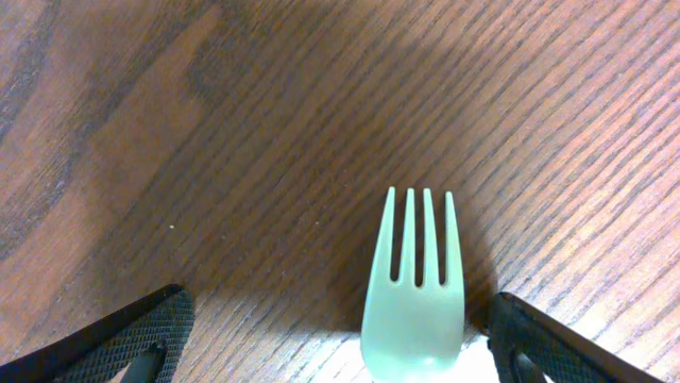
How far to the side of the end effector does the white plastic fork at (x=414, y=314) lie? Tell me briefly. 0.020 metres right, more or less.
